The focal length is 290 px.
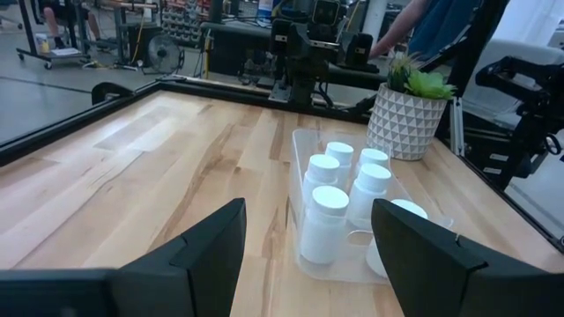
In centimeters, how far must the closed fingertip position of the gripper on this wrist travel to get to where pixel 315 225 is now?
16.0

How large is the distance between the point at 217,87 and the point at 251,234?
59.8 cm

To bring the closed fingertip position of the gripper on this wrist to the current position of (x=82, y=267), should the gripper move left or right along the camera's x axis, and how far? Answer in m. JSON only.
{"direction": "left", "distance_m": 0.196}

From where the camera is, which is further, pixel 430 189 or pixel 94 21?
pixel 94 21

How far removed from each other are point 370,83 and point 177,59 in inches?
125.31

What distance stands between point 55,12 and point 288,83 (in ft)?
13.80

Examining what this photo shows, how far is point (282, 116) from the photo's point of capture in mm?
715

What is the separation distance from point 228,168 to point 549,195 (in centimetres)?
284.6

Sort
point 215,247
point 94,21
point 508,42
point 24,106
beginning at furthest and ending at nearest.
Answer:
point 94,21, point 24,106, point 508,42, point 215,247

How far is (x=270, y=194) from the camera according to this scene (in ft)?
1.38

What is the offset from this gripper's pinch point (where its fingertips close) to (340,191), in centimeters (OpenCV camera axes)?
(4.6, 1.1, 17.8)

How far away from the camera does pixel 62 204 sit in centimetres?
32.8

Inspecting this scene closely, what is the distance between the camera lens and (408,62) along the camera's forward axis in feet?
2.07

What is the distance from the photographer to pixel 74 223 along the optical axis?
0.30 m

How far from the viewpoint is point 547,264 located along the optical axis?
387 millimetres

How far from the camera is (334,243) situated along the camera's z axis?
0.27 m

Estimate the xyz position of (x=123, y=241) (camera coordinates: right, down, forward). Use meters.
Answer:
(-0.165, 0.083, 0.291)

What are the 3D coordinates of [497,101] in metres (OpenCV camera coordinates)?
(0.825, -0.232, 1.093)

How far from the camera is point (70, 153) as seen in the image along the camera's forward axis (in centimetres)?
42.6

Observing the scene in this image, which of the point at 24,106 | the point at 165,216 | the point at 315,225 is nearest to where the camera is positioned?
the point at 315,225

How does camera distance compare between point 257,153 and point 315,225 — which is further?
point 257,153

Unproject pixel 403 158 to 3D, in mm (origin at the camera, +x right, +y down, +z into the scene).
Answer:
(276, -6, 661)

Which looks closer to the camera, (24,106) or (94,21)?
(24,106)

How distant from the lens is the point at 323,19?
1.726 ft

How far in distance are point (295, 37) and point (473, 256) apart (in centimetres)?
64.1

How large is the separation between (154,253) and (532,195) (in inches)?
125.32

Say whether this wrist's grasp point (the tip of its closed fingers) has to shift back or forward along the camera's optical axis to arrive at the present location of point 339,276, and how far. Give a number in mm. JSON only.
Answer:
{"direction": "forward", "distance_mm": 183}
